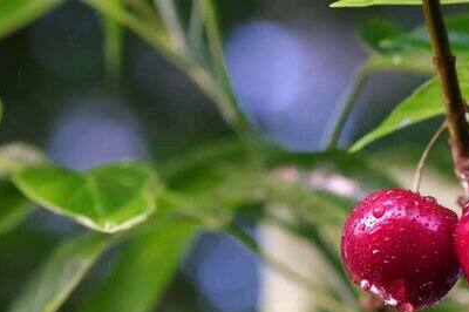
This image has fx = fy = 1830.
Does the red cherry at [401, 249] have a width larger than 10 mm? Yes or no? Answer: Yes
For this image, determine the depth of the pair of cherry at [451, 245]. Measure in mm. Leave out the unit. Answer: 328
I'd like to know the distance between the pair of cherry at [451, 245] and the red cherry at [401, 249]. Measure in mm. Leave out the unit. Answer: 10
